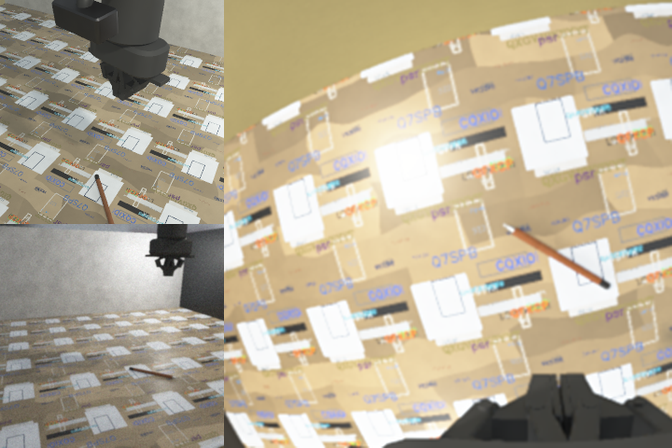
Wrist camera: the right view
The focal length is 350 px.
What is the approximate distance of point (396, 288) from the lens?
16.01 inches

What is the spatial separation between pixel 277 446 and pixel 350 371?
28.2cm

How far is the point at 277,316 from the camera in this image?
455 mm

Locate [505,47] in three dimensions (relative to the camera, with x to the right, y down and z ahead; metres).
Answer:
(0.055, -0.196, 0.352)

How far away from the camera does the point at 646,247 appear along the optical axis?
1.108 ft

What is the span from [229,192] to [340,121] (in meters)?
0.214

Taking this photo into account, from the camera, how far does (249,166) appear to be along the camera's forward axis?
44.2cm

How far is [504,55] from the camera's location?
0.353m

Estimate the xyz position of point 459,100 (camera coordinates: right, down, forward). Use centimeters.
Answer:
(0.9, -13.5, 36.9)

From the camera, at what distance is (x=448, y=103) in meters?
0.372

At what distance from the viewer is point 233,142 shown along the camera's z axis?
1.468ft

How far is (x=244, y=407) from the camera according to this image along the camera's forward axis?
506 millimetres

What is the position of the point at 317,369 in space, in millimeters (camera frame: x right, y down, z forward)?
(-194, 199, 450)

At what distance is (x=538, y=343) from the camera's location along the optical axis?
376 millimetres
